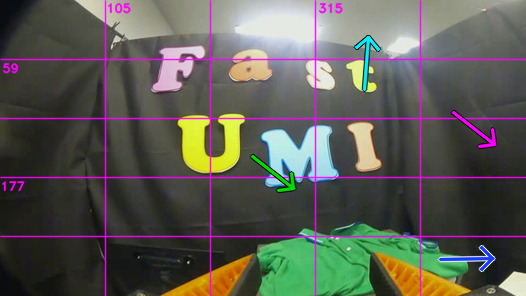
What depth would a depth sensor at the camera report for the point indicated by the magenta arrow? about 60.5 centimeters
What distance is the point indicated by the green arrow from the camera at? about 106.7 centimeters
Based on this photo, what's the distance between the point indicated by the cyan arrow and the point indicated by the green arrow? about 232.3 centimeters
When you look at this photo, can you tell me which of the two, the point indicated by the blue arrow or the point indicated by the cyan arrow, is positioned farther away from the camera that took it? the point indicated by the cyan arrow
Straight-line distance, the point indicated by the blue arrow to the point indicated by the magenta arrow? about 61.3 centimeters
